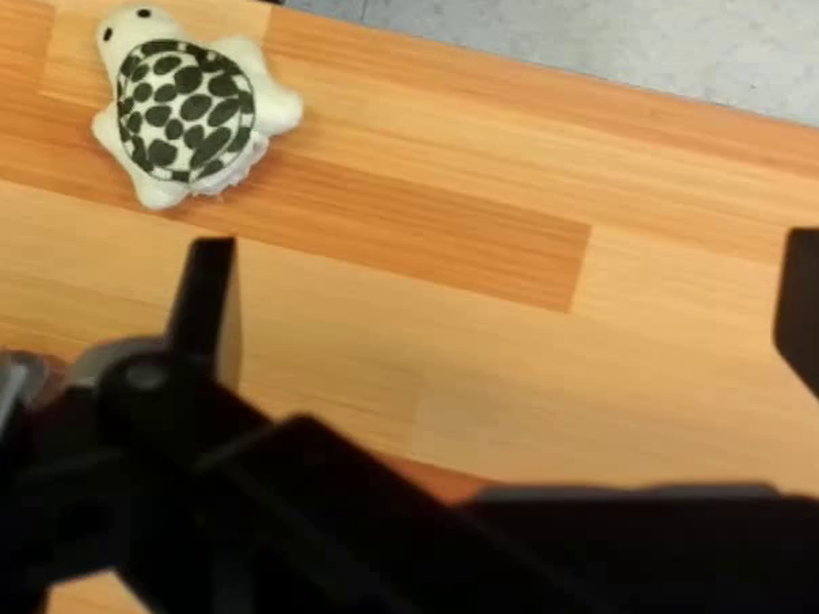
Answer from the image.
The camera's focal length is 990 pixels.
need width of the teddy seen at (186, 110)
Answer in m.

0.06 m.

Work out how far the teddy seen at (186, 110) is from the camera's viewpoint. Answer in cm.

32 cm.

